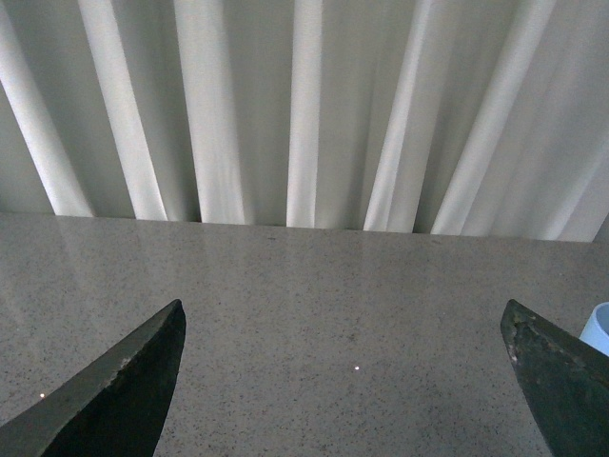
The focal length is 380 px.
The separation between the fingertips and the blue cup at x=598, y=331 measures 349 mm.
